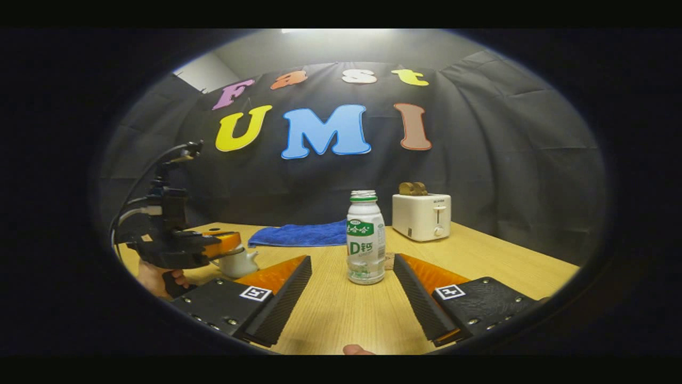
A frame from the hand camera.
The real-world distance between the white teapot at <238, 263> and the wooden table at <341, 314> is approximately twenty centimetres.
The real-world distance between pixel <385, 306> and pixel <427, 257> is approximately nineteen centimetres.
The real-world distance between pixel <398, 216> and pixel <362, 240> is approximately thirty-three centimetres.
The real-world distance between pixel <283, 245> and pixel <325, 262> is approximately sixteen centimetres.
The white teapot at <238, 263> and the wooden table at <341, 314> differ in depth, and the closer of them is the wooden table.
